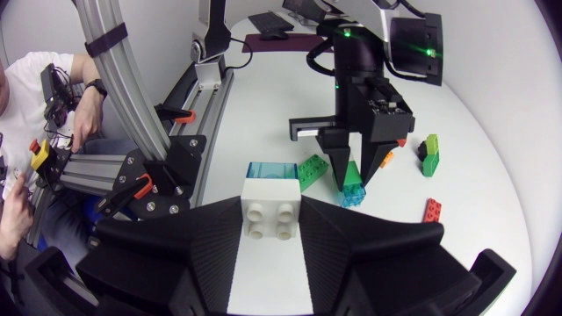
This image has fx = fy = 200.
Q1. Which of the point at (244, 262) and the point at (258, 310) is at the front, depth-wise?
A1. The point at (258, 310)

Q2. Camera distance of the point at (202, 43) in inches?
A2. 14 inches

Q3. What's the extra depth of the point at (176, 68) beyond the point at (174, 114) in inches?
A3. 60 inches

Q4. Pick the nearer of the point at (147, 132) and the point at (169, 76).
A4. The point at (147, 132)

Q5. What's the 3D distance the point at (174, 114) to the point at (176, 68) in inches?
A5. 75 inches

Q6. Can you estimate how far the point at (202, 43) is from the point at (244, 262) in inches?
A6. 16 inches

